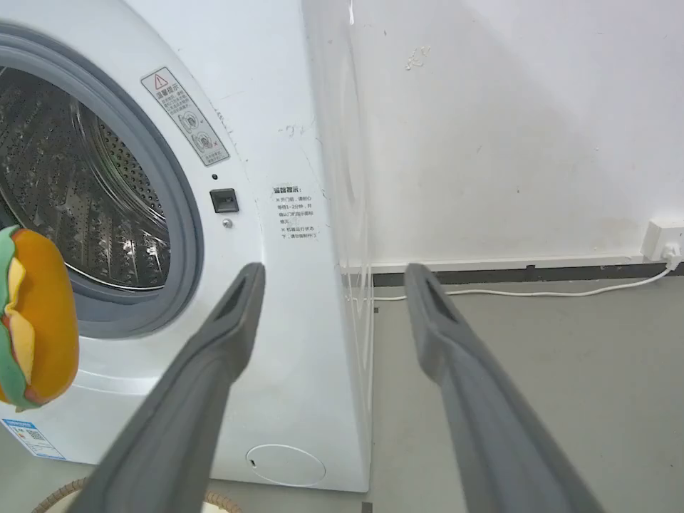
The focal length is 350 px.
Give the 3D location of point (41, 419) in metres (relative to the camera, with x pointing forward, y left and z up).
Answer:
(0.514, 0.473, -0.257)

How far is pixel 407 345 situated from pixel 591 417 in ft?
1.124

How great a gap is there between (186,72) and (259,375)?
308 millimetres

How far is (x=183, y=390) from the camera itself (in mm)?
68

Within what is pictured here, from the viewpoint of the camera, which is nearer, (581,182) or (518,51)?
(518,51)

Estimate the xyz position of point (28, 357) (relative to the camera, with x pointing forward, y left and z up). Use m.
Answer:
(0.244, 0.235, -0.076)

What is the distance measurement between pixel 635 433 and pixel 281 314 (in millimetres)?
620

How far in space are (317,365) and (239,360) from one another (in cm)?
30.2

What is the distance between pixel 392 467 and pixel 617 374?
45.5cm

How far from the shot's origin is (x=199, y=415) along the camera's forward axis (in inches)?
2.57

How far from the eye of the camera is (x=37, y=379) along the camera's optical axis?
0.250m

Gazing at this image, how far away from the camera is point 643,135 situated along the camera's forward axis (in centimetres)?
70.6

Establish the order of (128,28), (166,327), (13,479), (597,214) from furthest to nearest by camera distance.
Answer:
(597,214)
(13,479)
(166,327)
(128,28)

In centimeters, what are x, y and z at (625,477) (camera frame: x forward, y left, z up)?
(51.1, -41.8, -32.6)

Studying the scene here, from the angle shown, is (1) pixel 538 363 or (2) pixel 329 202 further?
(1) pixel 538 363

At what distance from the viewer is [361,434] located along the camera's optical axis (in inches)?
17.29

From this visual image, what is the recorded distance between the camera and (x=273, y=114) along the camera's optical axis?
9.77 inches

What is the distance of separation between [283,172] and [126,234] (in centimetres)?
38.4

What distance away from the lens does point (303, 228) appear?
29.2 centimetres

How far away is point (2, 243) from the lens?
0.252 metres

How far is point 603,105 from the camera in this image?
0.685m

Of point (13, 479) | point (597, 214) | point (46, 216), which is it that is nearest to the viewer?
point (46, 216)

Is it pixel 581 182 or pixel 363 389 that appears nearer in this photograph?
pixel 363 389
